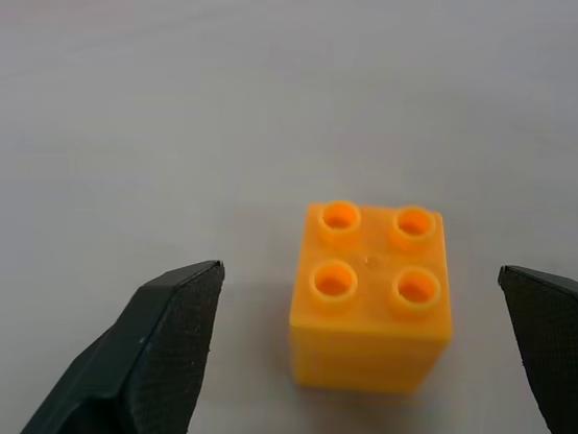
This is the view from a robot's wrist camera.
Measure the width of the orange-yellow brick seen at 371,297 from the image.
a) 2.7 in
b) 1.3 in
b) 1.3 in

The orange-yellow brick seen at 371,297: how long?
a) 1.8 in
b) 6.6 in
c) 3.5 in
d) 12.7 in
a) 1.8 in

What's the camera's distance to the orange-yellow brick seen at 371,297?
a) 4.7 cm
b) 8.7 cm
b) 8.7 cm

